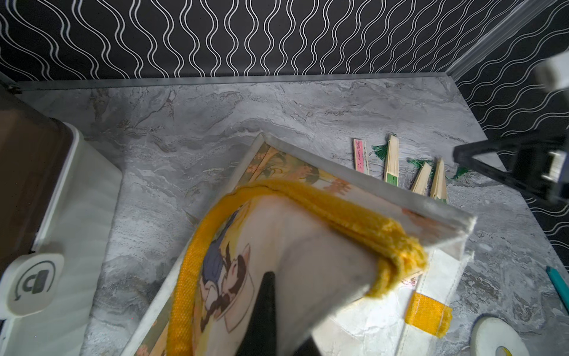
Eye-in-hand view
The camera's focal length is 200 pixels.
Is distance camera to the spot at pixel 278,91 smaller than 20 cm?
no

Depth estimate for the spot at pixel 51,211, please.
I'd estimate 20.9 cm.

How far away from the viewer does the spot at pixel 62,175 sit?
The spot at pixel 62,175 sits about 22.2 cm away.

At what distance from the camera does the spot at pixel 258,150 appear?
Roughly 31.6 cm.

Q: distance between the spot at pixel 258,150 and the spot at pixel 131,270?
It comes to 26.8 cm.

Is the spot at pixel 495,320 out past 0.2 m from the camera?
yes

